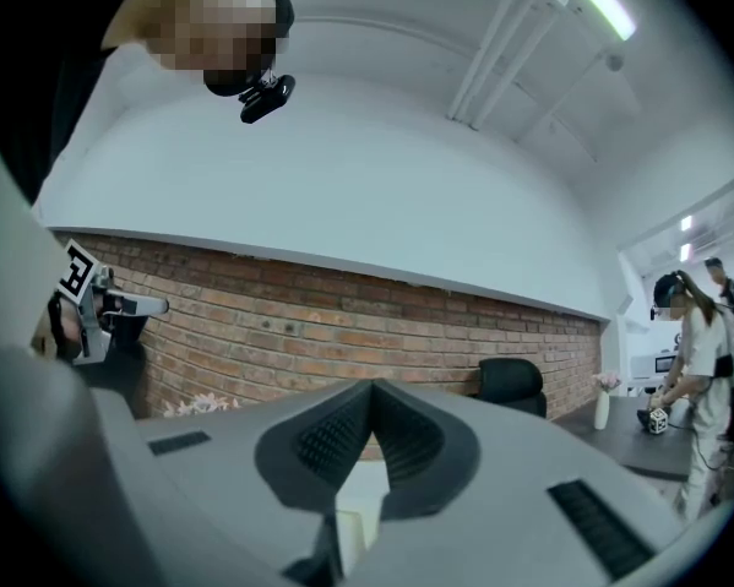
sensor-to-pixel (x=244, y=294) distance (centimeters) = 62.1
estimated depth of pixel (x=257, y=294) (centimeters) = 63.1
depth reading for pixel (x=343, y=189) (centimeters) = 64.1
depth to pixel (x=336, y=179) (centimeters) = 64.7
